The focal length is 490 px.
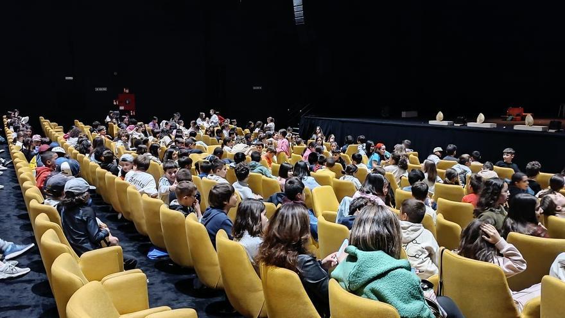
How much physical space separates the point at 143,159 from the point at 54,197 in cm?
172

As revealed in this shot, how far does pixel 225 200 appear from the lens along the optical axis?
402 centimetres

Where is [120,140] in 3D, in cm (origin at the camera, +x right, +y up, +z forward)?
(-351, 40, 1056)

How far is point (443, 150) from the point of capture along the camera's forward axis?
12078 millimetres

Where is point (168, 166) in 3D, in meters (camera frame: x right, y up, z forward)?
(-1.40, -0.09, 6.00)

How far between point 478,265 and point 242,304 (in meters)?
1.58

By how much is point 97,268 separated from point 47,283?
140cm

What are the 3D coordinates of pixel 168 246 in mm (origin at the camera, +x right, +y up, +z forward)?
(-1056, -809, 4523)

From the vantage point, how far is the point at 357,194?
15.4 ft

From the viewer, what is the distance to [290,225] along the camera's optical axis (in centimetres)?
284

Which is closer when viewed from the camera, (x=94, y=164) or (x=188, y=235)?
(x=188, y=235)

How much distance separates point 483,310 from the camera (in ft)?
9.56

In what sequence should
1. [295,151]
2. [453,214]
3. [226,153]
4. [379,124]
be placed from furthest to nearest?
[379,124] > [295,151] > [226,153] > [453,214]

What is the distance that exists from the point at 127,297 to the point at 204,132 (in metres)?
12.0

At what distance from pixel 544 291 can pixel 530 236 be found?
3.38 feet

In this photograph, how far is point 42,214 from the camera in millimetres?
3801

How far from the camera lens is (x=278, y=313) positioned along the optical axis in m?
2.86

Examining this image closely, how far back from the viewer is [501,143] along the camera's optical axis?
10.7 meters

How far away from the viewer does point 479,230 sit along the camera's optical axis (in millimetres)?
3057

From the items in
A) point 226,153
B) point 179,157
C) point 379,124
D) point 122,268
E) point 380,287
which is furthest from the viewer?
point 379,124

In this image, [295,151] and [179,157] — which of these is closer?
[179,157]

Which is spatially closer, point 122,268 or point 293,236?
point 293,236

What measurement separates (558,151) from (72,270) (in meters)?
9.54
